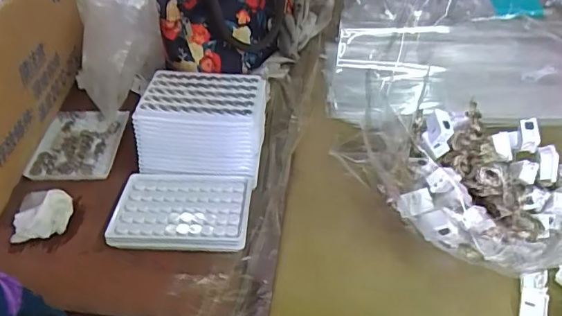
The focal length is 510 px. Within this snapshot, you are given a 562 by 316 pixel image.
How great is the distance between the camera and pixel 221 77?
1.853ft

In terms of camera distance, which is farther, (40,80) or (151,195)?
(40,80)

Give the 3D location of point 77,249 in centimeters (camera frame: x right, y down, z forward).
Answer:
(-19.3, 8.6, 47.9)

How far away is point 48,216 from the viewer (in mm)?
481

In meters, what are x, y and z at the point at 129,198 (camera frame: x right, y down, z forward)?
(-0.154, 0.041, 0.514)

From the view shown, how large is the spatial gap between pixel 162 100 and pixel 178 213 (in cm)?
12.6

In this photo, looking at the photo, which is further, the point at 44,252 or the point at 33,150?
the point at 33,150

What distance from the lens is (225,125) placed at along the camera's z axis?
0.51m

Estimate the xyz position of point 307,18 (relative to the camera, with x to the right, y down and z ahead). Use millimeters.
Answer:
(40, -210, 761)

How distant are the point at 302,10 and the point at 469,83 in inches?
10.65

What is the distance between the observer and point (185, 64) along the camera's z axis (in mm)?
599

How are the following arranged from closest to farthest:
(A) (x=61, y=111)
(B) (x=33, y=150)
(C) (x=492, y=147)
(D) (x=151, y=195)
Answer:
(C) (x=492, y=147), (D) (x=151, y=195), (B) (x=33, y=150), (A) (x=61, y=111)

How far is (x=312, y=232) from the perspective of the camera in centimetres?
46.3

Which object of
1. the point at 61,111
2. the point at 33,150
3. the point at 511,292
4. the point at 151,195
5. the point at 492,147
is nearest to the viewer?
the point at 511,292

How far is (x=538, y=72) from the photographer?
2.080 feet

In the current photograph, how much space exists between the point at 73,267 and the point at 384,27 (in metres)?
0.45

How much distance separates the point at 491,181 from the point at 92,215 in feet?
1.25

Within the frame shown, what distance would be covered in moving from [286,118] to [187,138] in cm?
14.1

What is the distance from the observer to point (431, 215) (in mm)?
401

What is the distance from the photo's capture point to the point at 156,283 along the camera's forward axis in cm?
45.5

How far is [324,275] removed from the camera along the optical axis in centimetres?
41.9

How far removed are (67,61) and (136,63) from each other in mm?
106

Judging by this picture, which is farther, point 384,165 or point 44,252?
point 44,252
